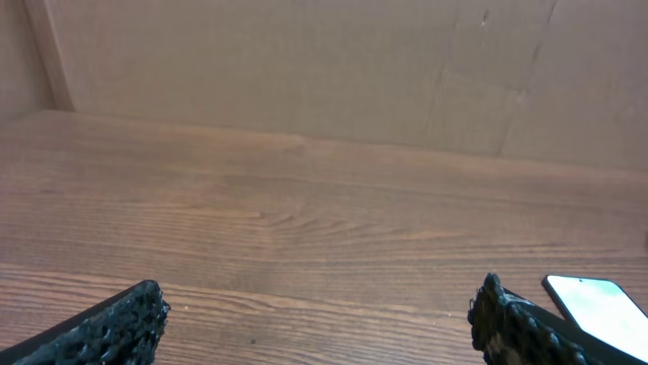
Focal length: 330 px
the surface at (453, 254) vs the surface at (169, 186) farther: The surface at (169, 186)
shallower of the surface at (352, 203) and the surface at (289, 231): The surface at (289, 231)
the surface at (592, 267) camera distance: 36.9 centimeters
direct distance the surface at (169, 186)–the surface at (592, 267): 52.6 centimeters
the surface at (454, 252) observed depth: 37.1 centimeters
